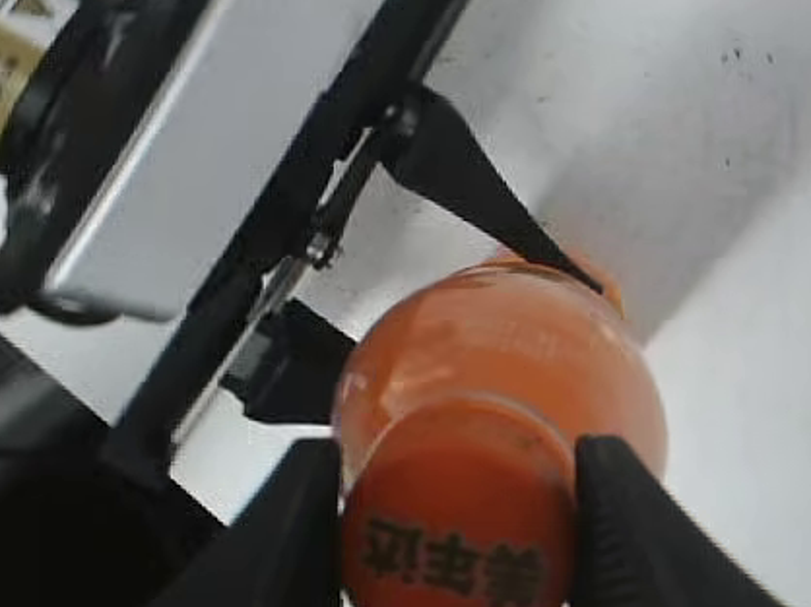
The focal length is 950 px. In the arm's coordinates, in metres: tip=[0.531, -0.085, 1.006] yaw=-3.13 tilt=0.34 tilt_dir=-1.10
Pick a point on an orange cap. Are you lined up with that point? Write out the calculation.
Orange cap: at (456, 553)
Spot straight below the gripper: (461, 515)
Error right in the image ≈ 0.000 m
Error up in the image ≈ -0.002 m
Image right, in the arm's axes = (cos(yaw), sin(yaw)) = (cos(-3.13), sin(-3.13)) = (-1.000, -0.012)
Image up, in the arm's axes = (-sin(yaw), cos(yaw)) = (0.012, -1.000)
Move = error right × image right + error up × image up = 0.000 × (-1.000, -0.012) + (-0.002) × (0.012, -1.000) = (0.000, 0.002) m
Target = tip + move = (0.531, -0.085) + (0.000, 0.002) = (0.531, -0.083) m
Distance to move = √(0.000² + 0.002²) = 0.002 m
Lined up (within 0.02 m)? 0.002 < 0.02, so yes
